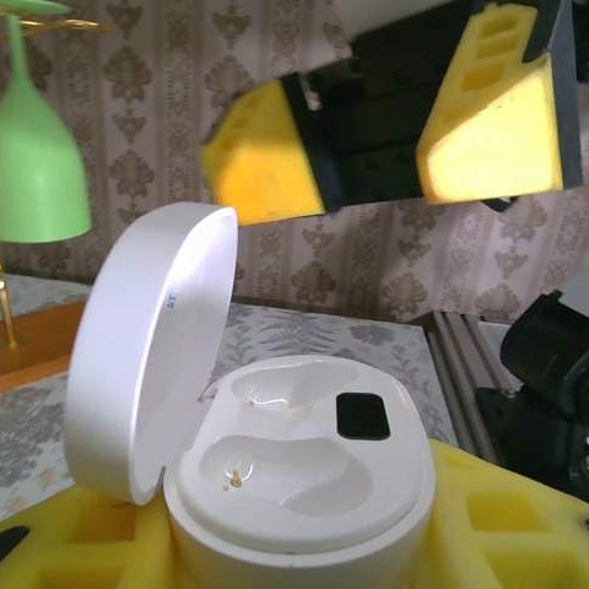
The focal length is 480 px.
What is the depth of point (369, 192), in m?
0.214
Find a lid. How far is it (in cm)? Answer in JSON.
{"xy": [122, 340], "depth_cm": 5.2}
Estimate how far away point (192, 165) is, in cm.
68.5
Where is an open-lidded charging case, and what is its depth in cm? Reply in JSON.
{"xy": [290, 466], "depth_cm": 6.8}
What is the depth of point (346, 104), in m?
0.204
